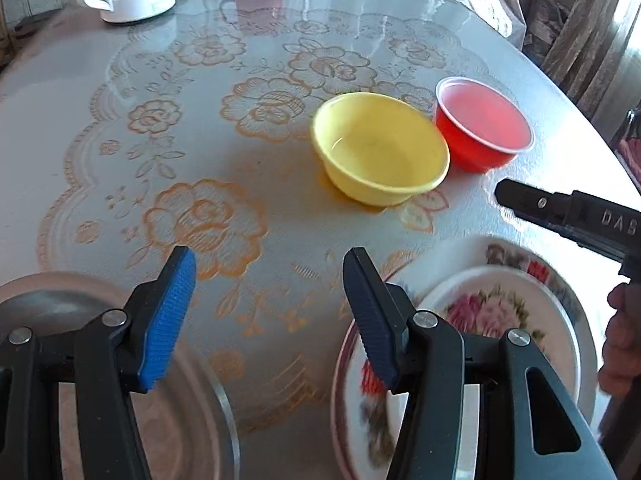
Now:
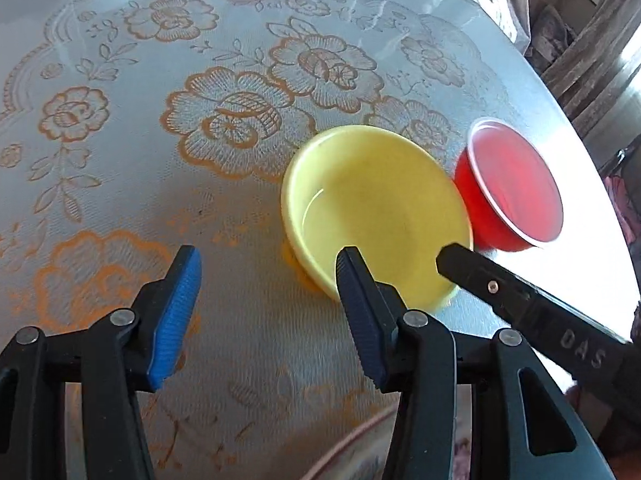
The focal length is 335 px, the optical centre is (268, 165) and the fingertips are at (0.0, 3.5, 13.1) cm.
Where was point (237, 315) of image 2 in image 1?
[294, 221]
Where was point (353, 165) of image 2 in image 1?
[357, 119]
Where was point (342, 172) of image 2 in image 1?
[350, 124]
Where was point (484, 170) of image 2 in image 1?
[454, 110]
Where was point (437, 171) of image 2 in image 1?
[418, 115]
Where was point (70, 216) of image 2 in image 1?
[166, 175]
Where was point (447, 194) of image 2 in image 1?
[429, 130]
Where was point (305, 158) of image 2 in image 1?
[322, 116]
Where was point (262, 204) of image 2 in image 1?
[301, 154]
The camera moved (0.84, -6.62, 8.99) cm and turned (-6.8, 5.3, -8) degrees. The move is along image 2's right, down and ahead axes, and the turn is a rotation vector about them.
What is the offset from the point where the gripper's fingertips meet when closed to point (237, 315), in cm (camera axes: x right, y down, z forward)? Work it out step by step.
In image 1: (294, 221)
Lens distortion: too large to triangulate
Depth ≈ 16.1 cm
Right of the camera ≈ -1.6 cm
Down from the camera ≈ 7.8 cm
From the fingertips = (right, down, depth) - fingertips = (-1.6, 7.8, 16.1) - (0.0, 3.5, 13.1) = (-1.6, 4.3, 3.0) cm
Between the fingers? no
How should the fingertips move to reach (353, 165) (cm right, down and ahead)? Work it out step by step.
In image 1: (357, 119)
Lens distortion: small
Corrected for the turn = (357, 119) rotated by (6.8, -5.3, 8) degrees = (334, 90)
Shift in y = 90 - 165 = -75 px
Pixels from centre = 90 - 165 = -75 px
Depth = (focal length · move down - pixels from centre · move ahead) / shift = (335 · (-6.62) - (-75) · 8.99) / (-75) = (-2217.7 - (-674.25)) / (-75) = -1543.45 / (-75) = 20.6 cm
Right of the camera = (x - centre x) · depth / focal length = (353 - 268) · 20.6 / 335 = 5.2 cm
Down from the camera = (y - centre y) · depth / focal length = (165 - 165) · 20.6 / 335 = 0.0 cm
From the fingertips = (right, down, depth) - fingertips = (5.2, 0.0, 20.6) - (0.0, 3.5, 13.1) = (5.2, -3.5, 7.5) cm
Between the fingers? no
